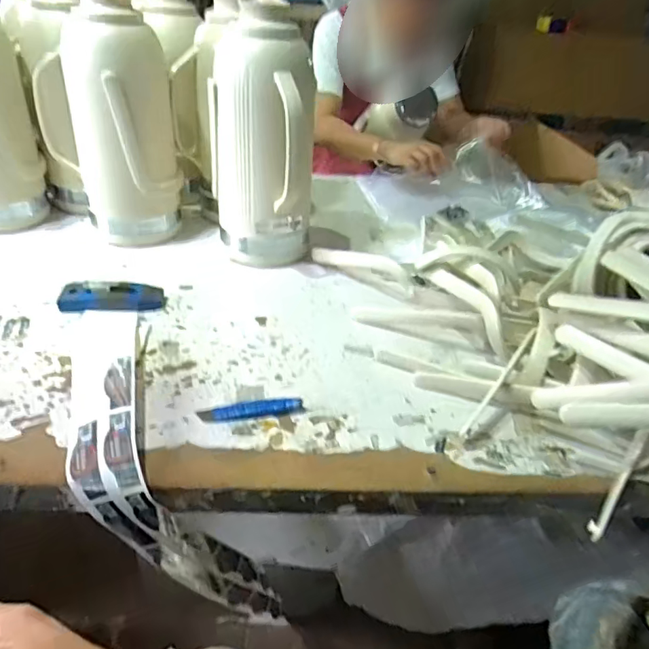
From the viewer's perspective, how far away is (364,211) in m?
1.066

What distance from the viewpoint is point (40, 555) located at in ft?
3.790

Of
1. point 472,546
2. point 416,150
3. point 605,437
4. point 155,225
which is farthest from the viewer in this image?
point 416,150

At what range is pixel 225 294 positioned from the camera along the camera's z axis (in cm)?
78.5

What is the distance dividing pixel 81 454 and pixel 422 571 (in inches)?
20.34

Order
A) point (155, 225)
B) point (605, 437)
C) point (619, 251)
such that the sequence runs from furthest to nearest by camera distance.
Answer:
point (155, 225), point (619, 251), point (605, 437)

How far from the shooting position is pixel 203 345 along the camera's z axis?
0.680 meters

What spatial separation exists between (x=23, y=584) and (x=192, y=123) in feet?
3.501

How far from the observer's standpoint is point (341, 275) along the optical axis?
848 millimetres

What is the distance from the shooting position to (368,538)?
709 millimetres

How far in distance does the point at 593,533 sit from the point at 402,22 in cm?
132.8

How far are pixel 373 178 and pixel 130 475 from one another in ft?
2.971

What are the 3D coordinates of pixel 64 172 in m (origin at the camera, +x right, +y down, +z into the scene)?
(-0.468, -0.274, 0.933)

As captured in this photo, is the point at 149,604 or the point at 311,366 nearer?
the point at 311,366

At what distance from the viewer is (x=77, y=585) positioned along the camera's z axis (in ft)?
3.738

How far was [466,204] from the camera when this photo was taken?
46.49 inches

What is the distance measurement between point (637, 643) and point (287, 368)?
55.9 cm

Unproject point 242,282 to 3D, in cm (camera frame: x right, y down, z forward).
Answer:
(-12.9, -6.6, 82.0)

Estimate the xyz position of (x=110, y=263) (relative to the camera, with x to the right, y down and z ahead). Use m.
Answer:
(-0.350, -0.099, 0.846)

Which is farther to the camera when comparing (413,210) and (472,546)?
(413,210)

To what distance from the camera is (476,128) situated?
3.770 feet

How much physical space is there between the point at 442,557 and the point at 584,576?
186 millimetres

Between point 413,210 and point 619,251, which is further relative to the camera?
point 413,210
